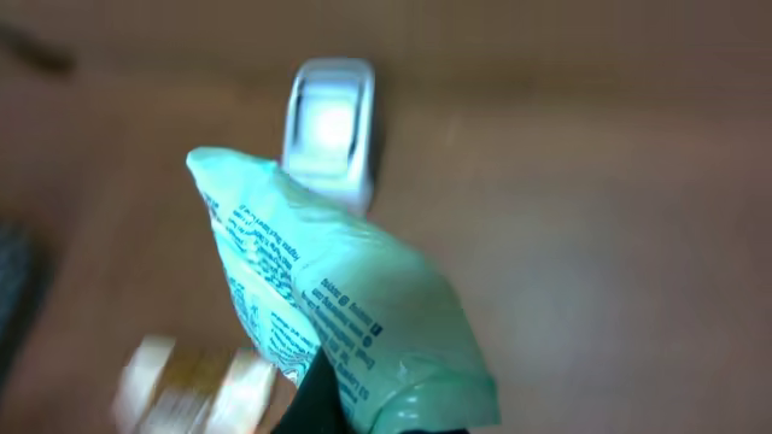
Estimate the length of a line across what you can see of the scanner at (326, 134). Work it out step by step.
Actual span ≈ 9.1 cm
Opposite edges: (284, 134), (372, 136)
Span in the image = √((372 − 284)² + (136 − 134)²) = 88 px
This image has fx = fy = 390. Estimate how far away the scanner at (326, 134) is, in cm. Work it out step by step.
Depth = focal length × actual span ÷ span in the image = 390 × 9.1 ÷ 88 = 40.3 cm
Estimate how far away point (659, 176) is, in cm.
39.0
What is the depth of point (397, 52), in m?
0.381
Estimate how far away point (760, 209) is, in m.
0.361
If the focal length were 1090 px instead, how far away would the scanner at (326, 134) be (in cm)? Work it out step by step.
Depth = focal length × actual span ÷ span in the image = 1090 × 9.1 ÷ 88 = 112.7 cm
